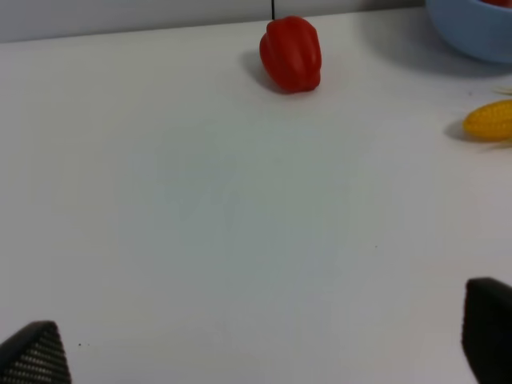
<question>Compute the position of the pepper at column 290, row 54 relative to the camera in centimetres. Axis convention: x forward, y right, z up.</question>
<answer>(53.2, 3.9, 14.7)</answer>
